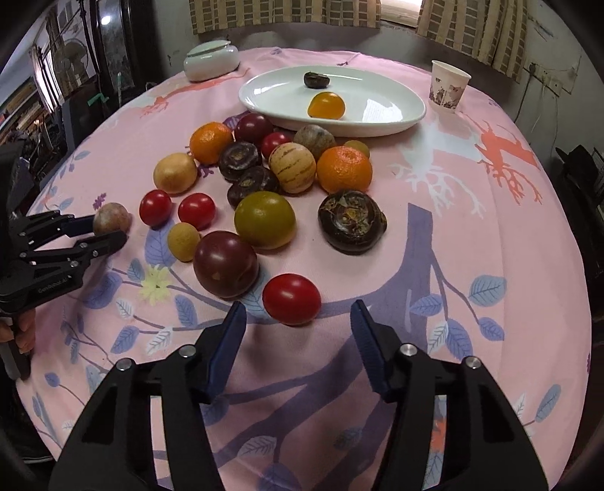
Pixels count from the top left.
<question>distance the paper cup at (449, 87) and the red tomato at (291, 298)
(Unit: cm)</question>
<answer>Around 39.7cm, point to point.</answer>
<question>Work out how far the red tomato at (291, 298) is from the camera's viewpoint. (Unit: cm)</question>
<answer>It's roughly 12.1cm from the lens.</answer>
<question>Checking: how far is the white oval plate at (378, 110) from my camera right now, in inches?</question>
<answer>I'd estimate 10.6in.</answer>
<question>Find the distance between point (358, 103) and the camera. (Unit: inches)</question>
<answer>It's 11.1in away.</answer>
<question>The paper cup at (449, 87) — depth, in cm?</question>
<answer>It's roughly 24.8cm from the lens.</answer>
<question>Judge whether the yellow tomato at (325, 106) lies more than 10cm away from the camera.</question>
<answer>Yes.</answer>
